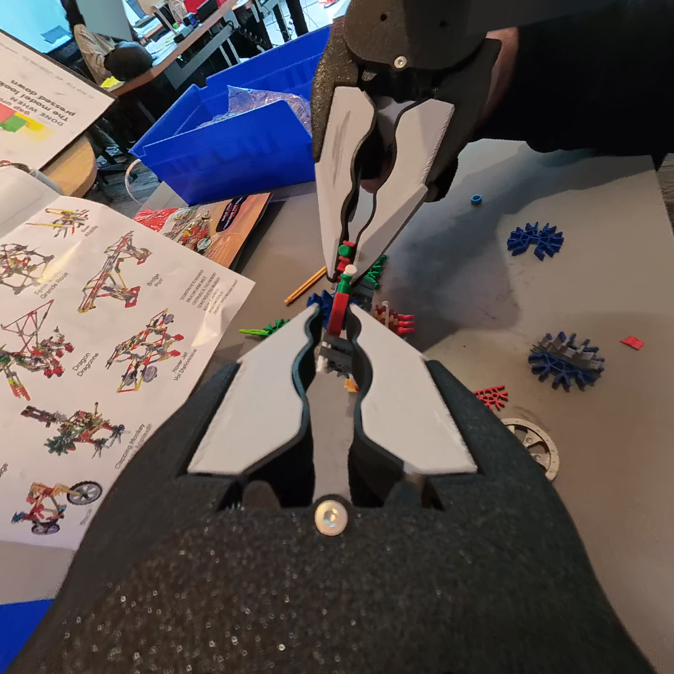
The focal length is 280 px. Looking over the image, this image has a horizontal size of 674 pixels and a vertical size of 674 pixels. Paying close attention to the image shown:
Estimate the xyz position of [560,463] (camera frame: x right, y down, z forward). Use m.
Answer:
(0.127, 0.072, 0.161)

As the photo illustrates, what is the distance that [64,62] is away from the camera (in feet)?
6.957

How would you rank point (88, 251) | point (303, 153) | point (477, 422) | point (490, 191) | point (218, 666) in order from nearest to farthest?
point (218, 666)
point (477, 422)
point (88, 251)
point (490, 191)
point (303, 153)

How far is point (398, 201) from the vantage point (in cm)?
14.9

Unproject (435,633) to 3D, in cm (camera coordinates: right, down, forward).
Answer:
(1.4, 4.1, 3.9)

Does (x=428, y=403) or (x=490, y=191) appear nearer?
(x=428, y=403)

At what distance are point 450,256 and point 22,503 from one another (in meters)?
0.323

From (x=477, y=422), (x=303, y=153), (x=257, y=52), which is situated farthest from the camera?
(x=257, y=52)

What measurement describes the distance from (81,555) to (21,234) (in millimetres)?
216

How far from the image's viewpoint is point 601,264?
20.9 cm

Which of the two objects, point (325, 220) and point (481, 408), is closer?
point (481, 408)

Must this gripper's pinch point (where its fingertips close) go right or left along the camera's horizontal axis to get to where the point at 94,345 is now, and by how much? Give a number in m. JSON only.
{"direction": "left", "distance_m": 0.136}

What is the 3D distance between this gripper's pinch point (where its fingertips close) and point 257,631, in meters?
0.126

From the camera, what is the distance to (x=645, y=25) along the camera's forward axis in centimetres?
18.8

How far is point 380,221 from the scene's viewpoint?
15.2 cm

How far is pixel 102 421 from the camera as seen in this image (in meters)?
0.149

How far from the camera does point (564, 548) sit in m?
0.051

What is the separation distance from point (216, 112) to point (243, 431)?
26.76 inches

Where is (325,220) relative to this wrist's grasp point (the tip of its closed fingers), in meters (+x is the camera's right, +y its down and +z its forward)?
(-0.007, -0.051, 0.010)

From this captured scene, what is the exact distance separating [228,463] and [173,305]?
0.147 meters

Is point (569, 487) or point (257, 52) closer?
point (569, 487)

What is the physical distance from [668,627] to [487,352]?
5.70 inches

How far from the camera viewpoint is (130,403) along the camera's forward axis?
0.156 metres

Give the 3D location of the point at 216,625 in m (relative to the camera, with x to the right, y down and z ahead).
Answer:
(-0.017, 0.040, 0.040)

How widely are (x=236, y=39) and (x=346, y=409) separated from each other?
326.6cm

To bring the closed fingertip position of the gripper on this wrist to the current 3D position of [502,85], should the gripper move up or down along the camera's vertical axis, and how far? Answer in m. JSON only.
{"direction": "up", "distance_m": 0.167}

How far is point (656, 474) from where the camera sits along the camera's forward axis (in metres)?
0.146
